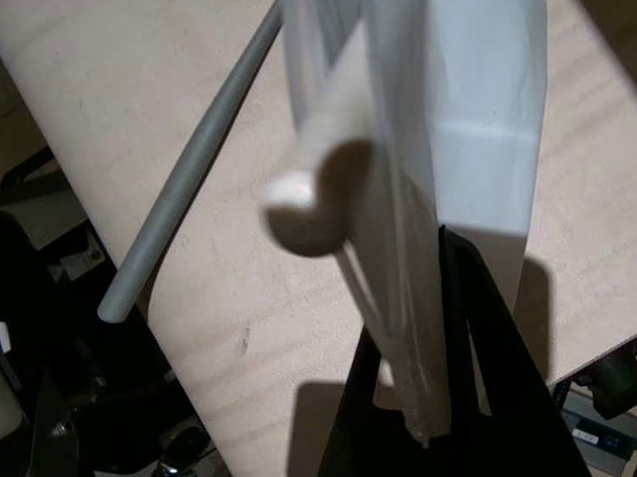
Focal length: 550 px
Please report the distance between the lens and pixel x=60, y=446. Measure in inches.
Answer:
14.3 in
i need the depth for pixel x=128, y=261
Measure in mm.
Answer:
213 mm
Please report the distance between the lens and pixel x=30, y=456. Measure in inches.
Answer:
13.3 in
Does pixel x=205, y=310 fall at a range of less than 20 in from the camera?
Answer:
yes
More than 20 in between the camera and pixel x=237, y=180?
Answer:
no
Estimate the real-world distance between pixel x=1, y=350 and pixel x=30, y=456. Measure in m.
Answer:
0.069 m
